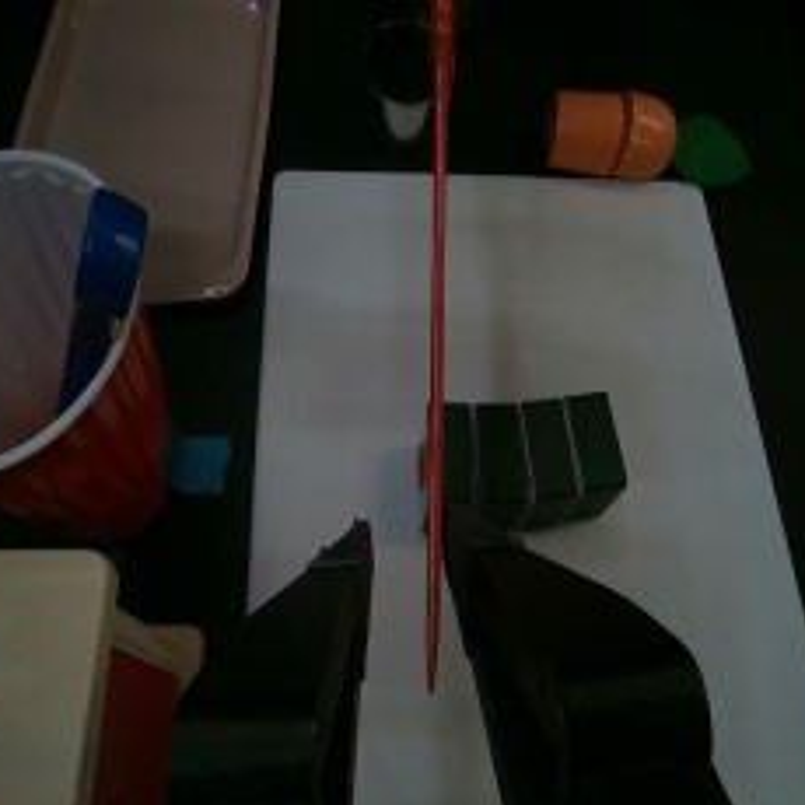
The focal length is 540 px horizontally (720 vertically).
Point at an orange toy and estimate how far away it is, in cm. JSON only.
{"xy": [603, 131], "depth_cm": 33.5}
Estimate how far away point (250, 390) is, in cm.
29.6
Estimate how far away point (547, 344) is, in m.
0.314
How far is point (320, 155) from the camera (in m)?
0.356
